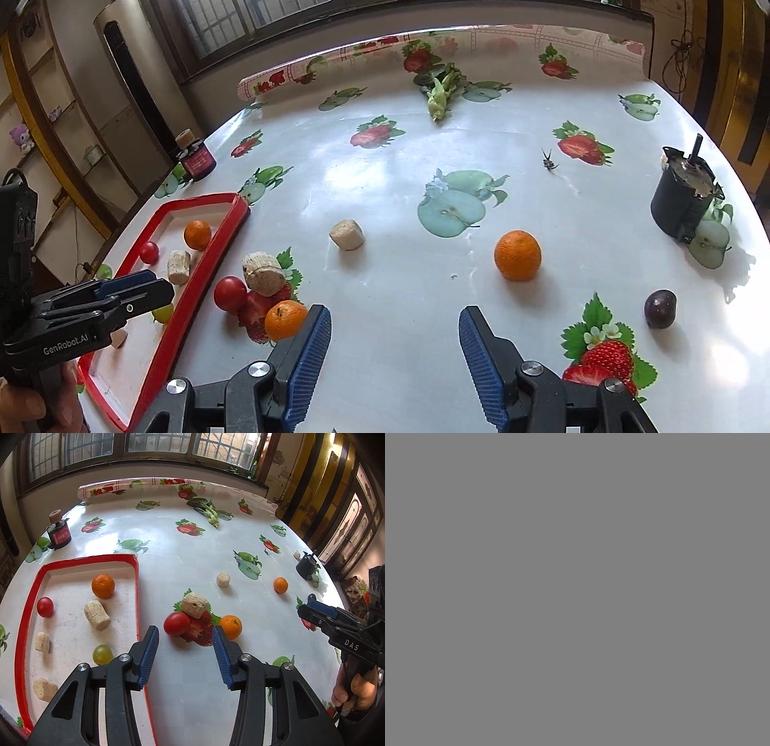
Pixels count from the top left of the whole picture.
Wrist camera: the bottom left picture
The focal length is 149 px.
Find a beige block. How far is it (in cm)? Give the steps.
Location: (194, 605)
Edges: (183, 598), (204, 611)
Size in the image = √((204 − 183)² + (611 − 598)²) = 25 px
True size ≈ 3.4 cm
Depth = focal length × true size / size in the image = 149 × 3.4 / 25 = 20.3 cm
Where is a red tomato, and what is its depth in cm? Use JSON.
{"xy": [176, 627], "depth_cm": 18.0}
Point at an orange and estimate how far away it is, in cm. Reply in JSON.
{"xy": [231, 627], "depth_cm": 18.6}
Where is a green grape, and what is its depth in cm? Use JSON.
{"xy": [103, 654], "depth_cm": 14.0}
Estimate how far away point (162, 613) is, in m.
0.211
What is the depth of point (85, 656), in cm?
14.9
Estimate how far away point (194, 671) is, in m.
0.169
